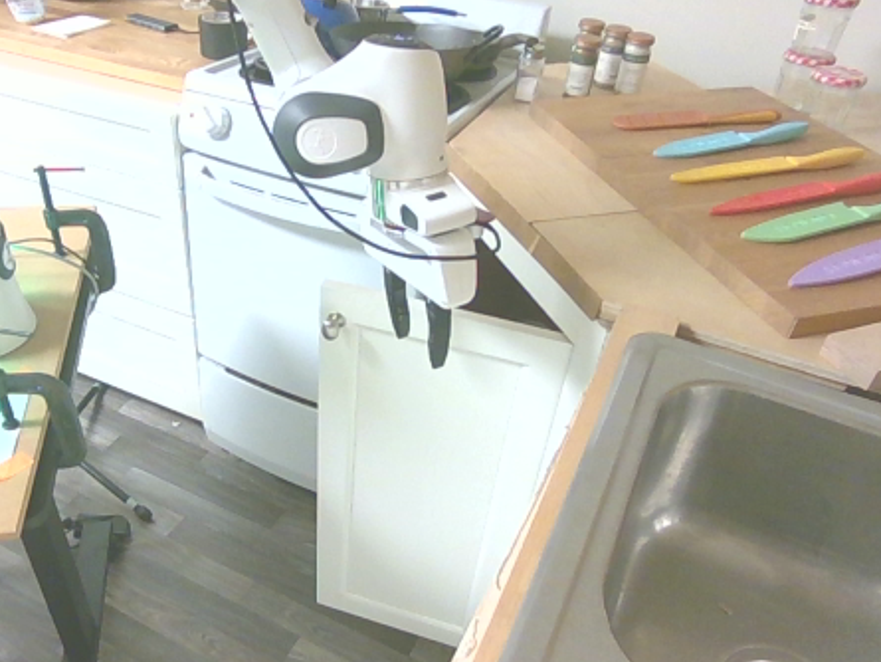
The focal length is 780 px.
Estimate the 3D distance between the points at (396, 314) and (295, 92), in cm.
30.0
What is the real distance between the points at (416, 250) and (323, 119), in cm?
17.4
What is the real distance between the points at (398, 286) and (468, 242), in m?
0.161
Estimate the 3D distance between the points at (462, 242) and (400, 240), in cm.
10.0
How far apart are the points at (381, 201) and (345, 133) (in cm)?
9.3
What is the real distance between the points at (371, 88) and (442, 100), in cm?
7.3
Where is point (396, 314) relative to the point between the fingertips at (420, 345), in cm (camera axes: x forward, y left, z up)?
1.2, 2.8, 3.9
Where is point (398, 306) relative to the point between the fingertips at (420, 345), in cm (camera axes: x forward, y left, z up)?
0.8, 2.6, 4.8
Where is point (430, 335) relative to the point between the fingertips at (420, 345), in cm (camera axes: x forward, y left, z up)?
-6.0, -0.6, 1.0
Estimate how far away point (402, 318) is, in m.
0.949
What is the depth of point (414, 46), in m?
0.733
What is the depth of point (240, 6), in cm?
79.3
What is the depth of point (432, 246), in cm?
77.4
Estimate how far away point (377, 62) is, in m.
0.738
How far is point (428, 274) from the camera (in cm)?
81.5
